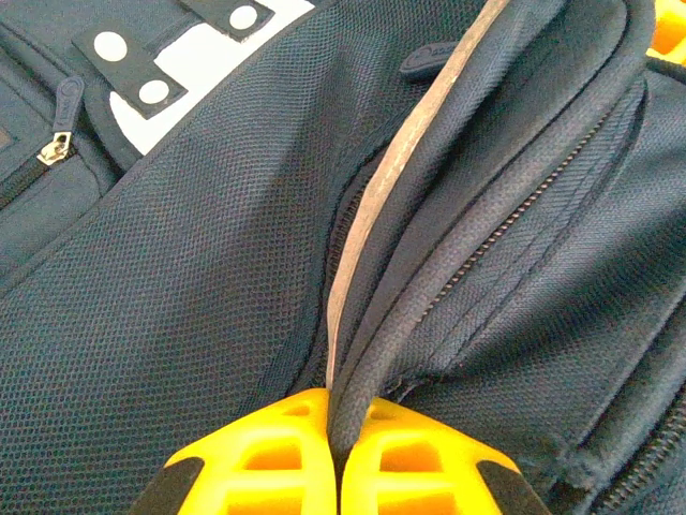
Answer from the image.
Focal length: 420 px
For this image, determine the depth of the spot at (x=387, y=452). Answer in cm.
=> 7.1 cm
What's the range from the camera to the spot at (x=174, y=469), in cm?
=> 6.2 cm
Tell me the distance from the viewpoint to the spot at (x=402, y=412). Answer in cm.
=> 8.0 cm
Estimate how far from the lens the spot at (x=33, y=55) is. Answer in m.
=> 0.210 m
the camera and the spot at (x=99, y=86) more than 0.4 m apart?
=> no
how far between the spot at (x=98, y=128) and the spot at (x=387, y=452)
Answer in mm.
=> 191 mm
